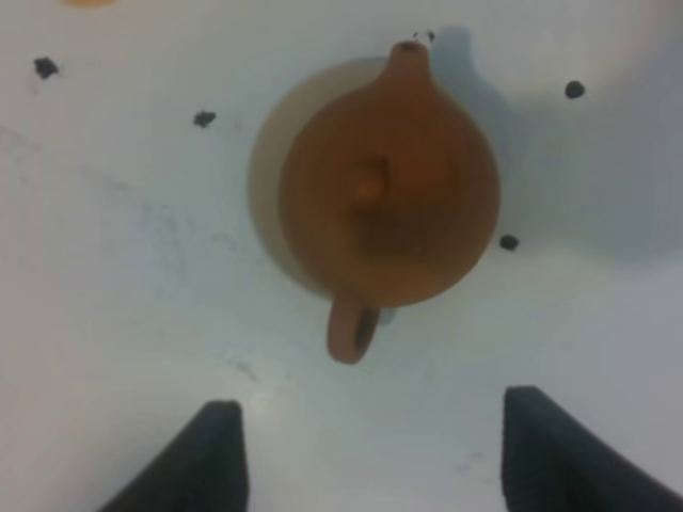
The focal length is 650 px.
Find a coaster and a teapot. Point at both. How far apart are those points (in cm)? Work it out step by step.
Coaster: at (268, 181), depth ≈ 30.4 cm
Teapot: at (390, 196), depth ≈ 22.7 cm
Gap in the image plane ≈ 5.3 cm
Depth gap = 30.4 - 22.7 = 7.7 cm
Total distance = √(gap in the image plane² + depth gap²) = √(5.3² + 7.7²) = 9.3 cm
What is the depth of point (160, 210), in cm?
31.2
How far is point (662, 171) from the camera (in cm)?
28.5
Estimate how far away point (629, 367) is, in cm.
29.2
